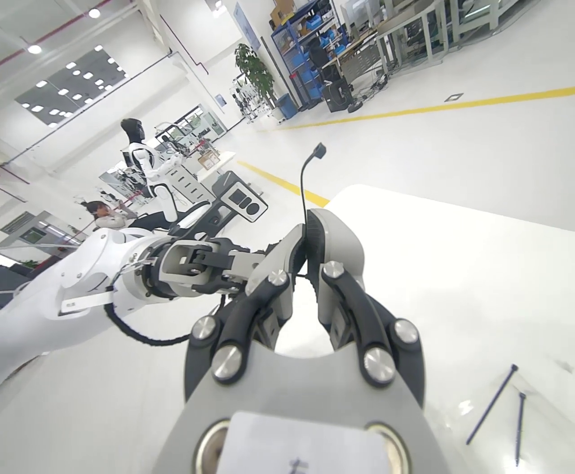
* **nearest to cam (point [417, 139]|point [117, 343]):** Point [417, 139].
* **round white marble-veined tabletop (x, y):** Can't see any round white marble-veined tabletop.
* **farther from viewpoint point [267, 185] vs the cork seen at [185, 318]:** Not in the image.
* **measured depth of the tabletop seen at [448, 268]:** 1 ft.
